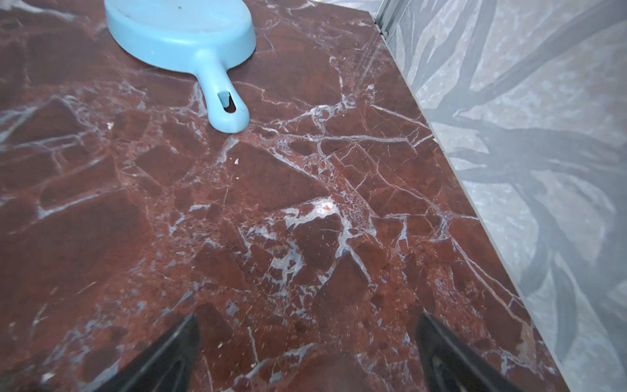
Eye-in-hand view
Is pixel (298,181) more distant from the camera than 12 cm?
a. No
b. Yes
b
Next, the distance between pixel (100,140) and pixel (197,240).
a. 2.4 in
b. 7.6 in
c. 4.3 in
c
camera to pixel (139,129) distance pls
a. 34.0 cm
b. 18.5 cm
b
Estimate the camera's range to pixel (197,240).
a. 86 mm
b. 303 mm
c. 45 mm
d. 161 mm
d
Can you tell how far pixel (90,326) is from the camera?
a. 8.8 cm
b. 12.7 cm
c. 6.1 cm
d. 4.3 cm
b
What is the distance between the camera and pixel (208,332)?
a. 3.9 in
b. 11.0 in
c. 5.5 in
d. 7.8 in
c
